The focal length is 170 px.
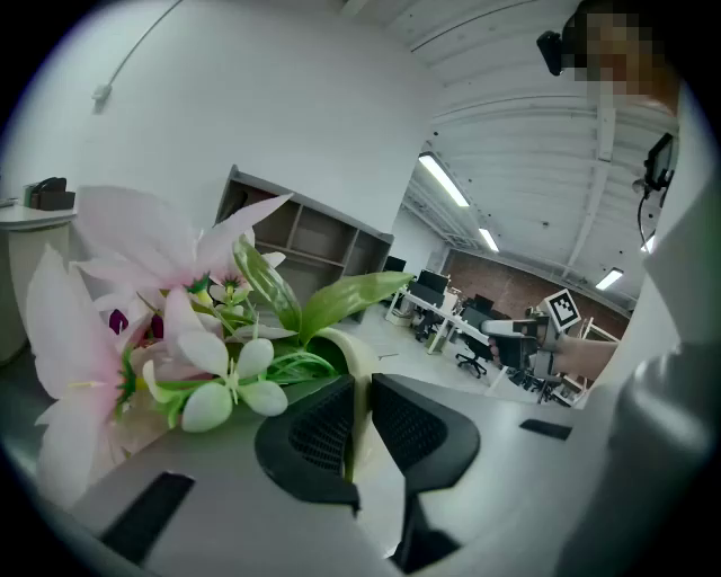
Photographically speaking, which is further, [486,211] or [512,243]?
[512,243]

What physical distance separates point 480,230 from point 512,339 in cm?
378.0

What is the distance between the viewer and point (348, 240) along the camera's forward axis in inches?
35.92

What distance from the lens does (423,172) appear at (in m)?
2.550

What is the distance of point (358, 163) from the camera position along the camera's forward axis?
2.799 feet

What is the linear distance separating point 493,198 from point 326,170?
3100 mm

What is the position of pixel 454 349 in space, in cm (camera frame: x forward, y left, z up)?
(320.6, -195.6, -129.0)

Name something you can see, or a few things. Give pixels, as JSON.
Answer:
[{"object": "flowers", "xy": [124, 293]}]

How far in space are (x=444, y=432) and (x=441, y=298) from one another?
3.038 m

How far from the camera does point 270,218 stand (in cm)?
72.4

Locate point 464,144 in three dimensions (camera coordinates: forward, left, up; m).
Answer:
(1.588, -1.323, 1.850)

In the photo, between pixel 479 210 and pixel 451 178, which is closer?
pixel 451 178

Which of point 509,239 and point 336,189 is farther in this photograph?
point 509,239

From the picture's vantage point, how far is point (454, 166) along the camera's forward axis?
2.106m

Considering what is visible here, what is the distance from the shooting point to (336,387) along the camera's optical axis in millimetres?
86

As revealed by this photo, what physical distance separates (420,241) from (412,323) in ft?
8.163

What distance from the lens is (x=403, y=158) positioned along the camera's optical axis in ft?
3.254

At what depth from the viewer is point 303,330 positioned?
111mm
